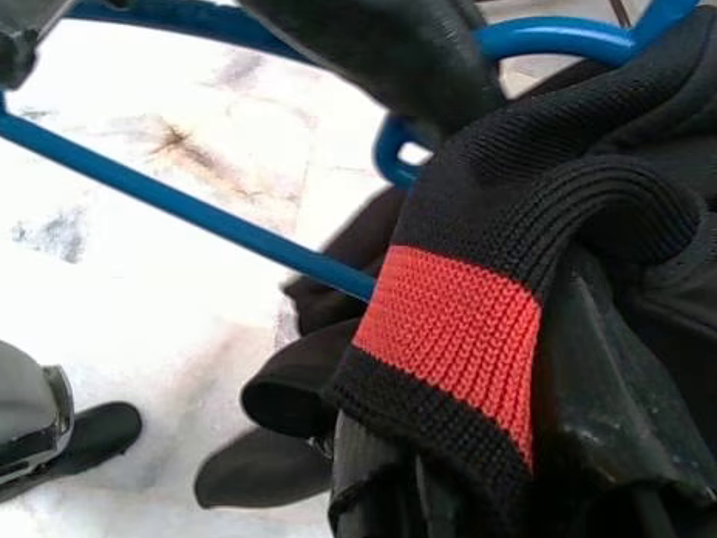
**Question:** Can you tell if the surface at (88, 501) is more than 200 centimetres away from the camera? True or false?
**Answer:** False

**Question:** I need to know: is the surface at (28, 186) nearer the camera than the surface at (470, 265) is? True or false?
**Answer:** False

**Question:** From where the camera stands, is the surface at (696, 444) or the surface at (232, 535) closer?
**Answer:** The surface at (696, 444) sits closer.

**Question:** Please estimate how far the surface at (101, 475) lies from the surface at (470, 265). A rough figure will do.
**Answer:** Estimated: 80 centimetres.

